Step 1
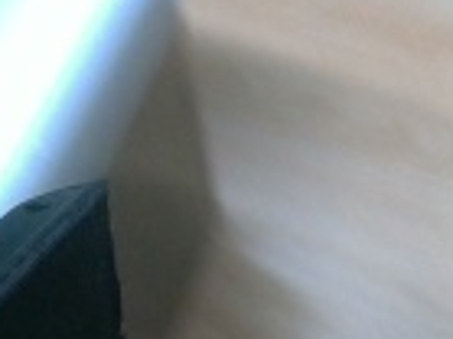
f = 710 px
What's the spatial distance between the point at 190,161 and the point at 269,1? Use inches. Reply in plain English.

About 4.1 inches apart.

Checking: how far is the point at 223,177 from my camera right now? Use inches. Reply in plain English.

Its depth is about 11.0 inches.

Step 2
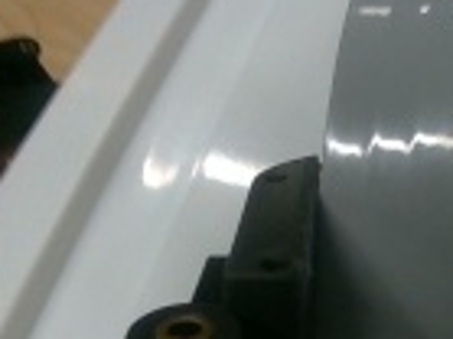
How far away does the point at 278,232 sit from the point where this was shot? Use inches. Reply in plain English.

About 3.2 inches from the camera.

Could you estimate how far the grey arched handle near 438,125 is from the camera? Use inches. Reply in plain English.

It's 3.5 inches away.

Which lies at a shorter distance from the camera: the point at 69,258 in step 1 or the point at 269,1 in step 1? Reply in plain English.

Should be the point at 69,258 in step 1.

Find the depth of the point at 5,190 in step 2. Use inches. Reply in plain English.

I'd estimate 6.6 inches.

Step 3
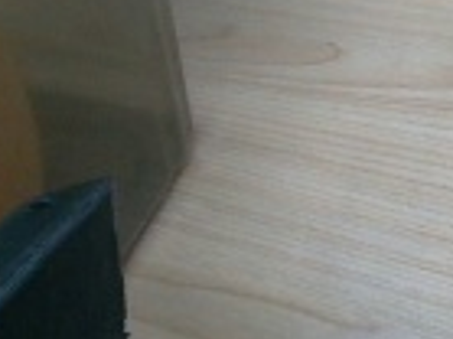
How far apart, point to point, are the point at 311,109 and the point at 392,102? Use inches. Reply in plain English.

Approximately 1.0 inches.

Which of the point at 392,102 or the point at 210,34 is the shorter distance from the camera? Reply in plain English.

That would be the point at 392,102.

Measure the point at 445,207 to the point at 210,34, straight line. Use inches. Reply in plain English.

It comes to 4.4 inches.

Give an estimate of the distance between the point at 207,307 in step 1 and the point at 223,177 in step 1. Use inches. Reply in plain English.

Looks like 2.3 inches.

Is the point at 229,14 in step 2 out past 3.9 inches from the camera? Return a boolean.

true

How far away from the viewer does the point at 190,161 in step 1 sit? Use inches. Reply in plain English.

Depth: 11.4 inches.

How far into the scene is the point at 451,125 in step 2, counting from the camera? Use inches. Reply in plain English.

The point at 451,125 in step 2 sits about 3.5 inches away.

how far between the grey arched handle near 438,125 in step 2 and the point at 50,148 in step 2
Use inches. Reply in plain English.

Close to 4.2 inches.

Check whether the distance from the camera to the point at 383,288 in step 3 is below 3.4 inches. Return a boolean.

false

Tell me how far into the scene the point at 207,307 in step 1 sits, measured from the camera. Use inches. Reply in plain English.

9.6 inches.

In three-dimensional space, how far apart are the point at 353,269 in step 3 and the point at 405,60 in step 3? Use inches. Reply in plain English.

~3.3 inches

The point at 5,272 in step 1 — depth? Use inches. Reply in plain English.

Roughly 3.0 inches.

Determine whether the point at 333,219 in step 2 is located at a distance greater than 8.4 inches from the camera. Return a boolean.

false

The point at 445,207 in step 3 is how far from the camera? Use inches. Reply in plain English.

7.0 inches or so.

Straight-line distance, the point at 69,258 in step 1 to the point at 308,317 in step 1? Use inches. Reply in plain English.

6.3 inches or so.

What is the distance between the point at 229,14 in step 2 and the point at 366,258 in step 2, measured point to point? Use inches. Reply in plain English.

My estimate is 4.7 inches.

